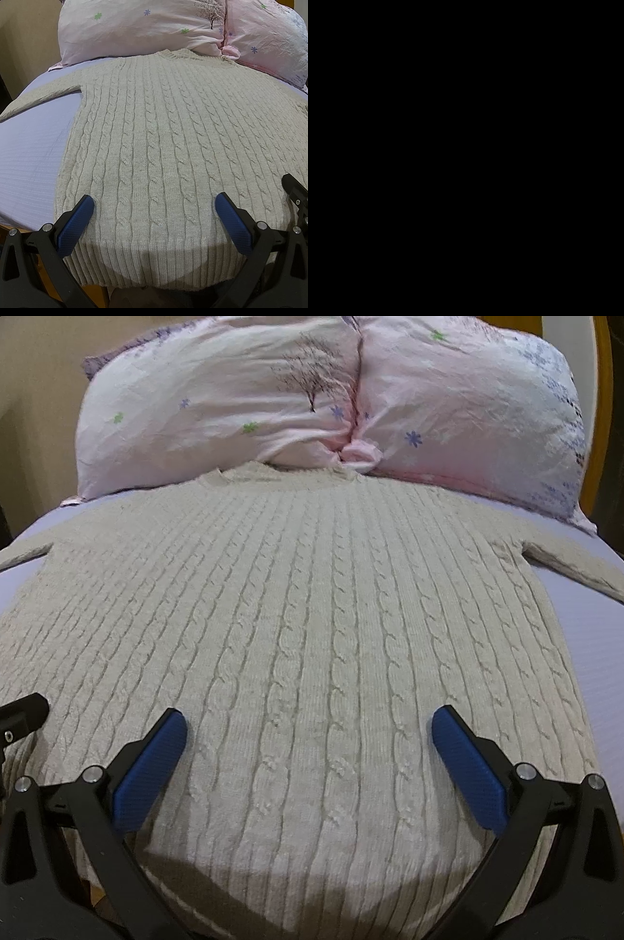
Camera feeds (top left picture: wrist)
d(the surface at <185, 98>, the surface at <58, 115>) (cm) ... 18.9
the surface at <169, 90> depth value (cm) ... 20.4
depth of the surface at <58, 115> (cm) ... 18.4
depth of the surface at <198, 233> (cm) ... 9.0
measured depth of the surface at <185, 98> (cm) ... 19.1
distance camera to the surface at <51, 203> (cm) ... 10.0
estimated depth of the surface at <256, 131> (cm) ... 15.6
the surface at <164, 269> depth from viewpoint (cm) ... 7.8
